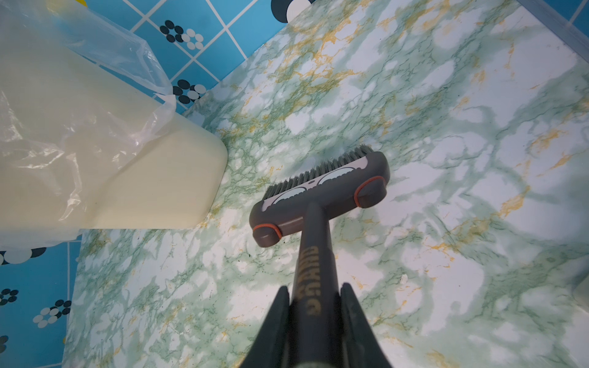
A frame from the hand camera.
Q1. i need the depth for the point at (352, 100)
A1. ~12.4 in.

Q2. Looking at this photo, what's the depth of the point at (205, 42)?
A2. ~16.4 in.

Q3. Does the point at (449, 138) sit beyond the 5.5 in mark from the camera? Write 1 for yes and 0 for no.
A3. 1

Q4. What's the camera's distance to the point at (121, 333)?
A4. ~17.2 in.

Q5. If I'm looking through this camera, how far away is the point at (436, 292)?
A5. ~8.4 in.

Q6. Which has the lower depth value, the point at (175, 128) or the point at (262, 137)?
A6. The point at (175, 128).

